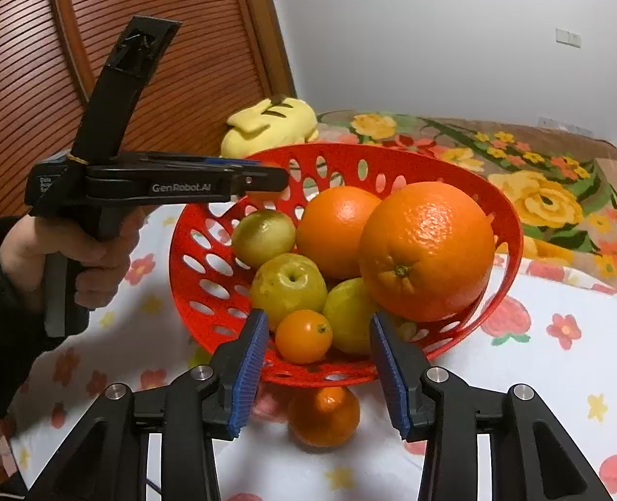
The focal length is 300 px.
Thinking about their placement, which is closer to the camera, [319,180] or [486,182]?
[486,182]

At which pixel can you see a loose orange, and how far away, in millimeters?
[323,416], 154 millimeters

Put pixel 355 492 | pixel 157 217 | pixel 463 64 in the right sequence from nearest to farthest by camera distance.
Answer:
pixel 355 492 < pixel 157 217 < pixel 463 64

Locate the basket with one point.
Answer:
(303,337)

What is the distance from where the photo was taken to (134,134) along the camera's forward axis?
70.6cm

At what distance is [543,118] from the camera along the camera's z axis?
4.273 feet

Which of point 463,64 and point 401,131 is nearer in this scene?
point 401,131

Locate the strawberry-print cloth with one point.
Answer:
[576,387]

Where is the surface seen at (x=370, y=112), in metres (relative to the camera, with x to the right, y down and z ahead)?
(0.279, -0.621, 1.221)

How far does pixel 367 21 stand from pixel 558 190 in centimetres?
157.4

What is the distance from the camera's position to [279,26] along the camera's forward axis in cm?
171.3

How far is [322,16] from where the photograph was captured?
1.566 m

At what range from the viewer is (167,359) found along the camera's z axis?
24.5cm

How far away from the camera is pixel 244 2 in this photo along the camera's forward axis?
2.753ft

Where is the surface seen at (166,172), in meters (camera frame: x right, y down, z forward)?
(-0.072, -0.038, 0.134)

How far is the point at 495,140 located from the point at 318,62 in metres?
1.490

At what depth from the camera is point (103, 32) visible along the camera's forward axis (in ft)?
1.623

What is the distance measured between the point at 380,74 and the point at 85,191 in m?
2.060

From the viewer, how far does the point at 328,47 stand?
173.5cm

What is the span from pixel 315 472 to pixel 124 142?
86.6 cm
